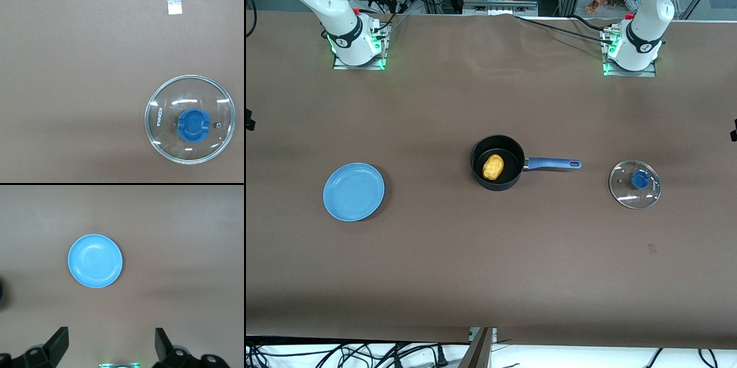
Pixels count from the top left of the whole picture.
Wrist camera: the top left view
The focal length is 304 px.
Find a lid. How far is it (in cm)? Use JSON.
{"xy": [189, 120], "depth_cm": 53.6}
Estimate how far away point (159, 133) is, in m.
0.580
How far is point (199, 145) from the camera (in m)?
0.585
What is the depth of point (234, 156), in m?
0.592
